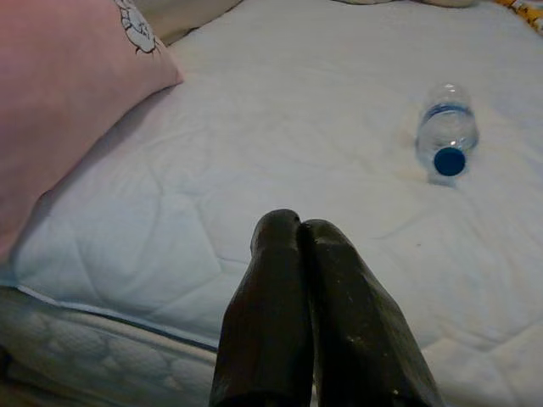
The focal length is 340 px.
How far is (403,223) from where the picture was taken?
1.091ft

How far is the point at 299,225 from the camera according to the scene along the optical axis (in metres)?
0.093

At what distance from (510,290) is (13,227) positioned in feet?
1.463

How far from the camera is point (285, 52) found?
27.17 inches

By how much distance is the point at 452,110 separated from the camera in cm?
39.8

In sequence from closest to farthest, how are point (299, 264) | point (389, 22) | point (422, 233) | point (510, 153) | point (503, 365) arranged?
point (299, 264) < point (503, 365) < point (422, 233) < point (510, 153) < point (389, 22)

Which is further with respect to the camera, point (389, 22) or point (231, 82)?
point (389, 22)

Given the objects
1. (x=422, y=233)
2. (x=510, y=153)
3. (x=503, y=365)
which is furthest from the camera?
(x=510, y=153)

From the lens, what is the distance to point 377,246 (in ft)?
1.034

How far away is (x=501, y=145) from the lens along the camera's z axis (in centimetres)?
43.9

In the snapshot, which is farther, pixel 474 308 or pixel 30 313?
pixel 30 313

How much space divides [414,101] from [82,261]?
49.4 cm

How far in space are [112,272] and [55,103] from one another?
0.571 feet

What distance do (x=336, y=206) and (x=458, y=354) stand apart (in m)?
0.162

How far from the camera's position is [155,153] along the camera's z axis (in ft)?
1.343

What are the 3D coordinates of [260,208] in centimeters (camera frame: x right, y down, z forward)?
(-1.0, 0.7, 34.8)

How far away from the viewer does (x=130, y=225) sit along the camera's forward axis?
337mm

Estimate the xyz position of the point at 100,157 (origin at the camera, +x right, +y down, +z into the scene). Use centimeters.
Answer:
(-19.8, -5.1, 40.0)

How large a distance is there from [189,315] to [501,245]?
28.8cm

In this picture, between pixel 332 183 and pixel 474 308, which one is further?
pixel 332 183

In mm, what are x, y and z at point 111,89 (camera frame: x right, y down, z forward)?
(-187, -131, 406)

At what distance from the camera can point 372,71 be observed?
0.619 metres

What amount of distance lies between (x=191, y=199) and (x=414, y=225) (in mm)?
223
